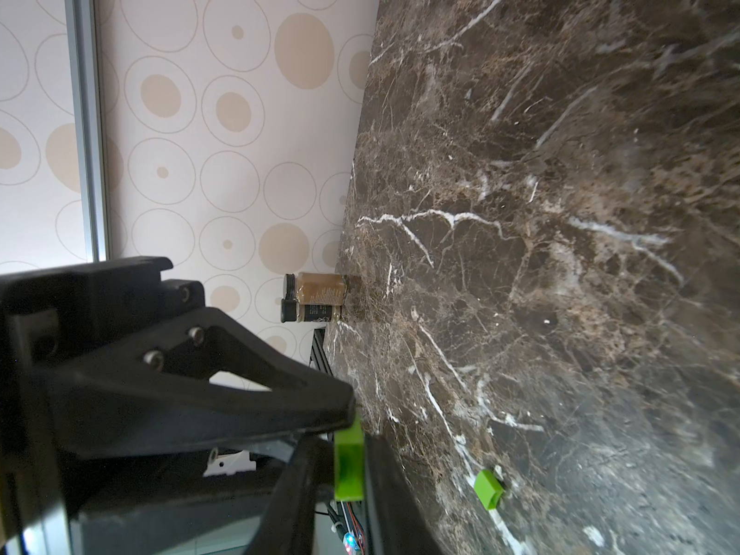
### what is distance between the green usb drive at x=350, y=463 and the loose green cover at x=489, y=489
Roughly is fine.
roughly 188 mm

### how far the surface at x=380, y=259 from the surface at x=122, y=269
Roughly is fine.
roughly 339 mm

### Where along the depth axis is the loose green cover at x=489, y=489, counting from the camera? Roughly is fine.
About 230 mm.

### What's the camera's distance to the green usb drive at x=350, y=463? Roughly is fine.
Around 90 mm.

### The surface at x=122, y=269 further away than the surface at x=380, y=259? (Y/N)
N

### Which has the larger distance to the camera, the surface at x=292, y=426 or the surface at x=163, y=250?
The surface at x=163, y=250 is deeper.

